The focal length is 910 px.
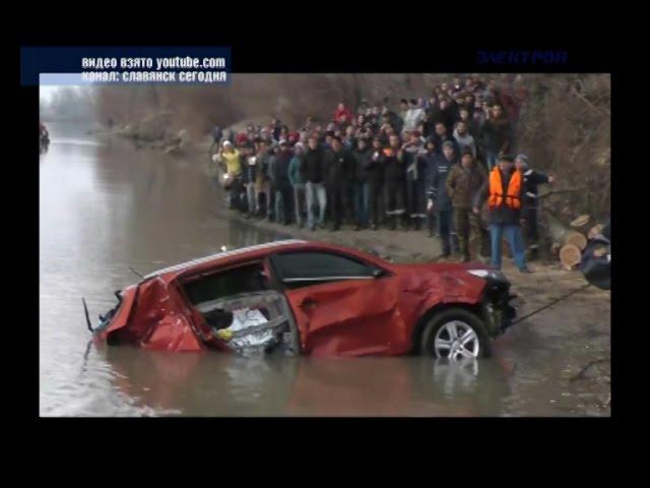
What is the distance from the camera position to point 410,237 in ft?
46.1

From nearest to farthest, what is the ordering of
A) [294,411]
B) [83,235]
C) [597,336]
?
[294,411], [597,336], [83,235]

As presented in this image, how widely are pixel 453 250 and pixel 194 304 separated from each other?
530 cm

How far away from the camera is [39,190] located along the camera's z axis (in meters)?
9.48

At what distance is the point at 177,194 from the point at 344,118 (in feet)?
12.4

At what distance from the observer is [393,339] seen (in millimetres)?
9211

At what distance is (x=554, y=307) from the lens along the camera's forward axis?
1198 centimetres

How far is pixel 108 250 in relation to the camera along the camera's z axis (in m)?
13.8

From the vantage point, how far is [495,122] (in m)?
13.8

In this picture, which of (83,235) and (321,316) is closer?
(321,316)

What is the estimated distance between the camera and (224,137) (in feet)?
54.5

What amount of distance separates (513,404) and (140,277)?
515cm

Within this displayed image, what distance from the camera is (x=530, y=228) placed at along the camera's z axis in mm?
13391

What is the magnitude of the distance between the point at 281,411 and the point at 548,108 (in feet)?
25.8

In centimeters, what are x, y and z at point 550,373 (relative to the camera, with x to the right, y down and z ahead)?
(237, 136, 960)

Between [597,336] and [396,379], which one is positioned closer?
[396,379]

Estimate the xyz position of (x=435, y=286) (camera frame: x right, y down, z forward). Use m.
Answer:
(1.11, 0.43, 9.24)

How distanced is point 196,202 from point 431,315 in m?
8.03

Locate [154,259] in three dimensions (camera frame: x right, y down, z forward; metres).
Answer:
(-2.35, 0.22, 12.64)

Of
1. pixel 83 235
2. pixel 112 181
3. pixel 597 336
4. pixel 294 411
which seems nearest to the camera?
pixel 294 411

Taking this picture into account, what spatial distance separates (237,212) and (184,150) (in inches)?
146

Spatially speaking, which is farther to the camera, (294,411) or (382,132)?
(382,132)

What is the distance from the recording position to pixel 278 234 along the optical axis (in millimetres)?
14594
